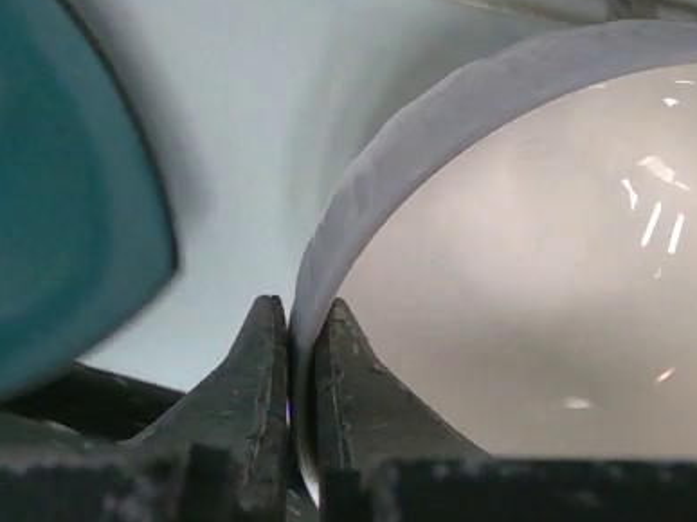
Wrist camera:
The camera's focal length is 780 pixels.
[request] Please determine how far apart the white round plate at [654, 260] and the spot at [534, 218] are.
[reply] about 2.9 cm
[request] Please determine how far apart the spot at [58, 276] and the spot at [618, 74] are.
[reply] about 28.5 cm
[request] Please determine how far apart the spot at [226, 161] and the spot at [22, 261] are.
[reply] about 10.4 cm
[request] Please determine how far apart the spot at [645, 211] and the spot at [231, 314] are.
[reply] about 21.7 cm
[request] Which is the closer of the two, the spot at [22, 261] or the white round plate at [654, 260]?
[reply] the white round plate at [654, 260]
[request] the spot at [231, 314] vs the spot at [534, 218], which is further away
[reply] the spot at [231, 314]
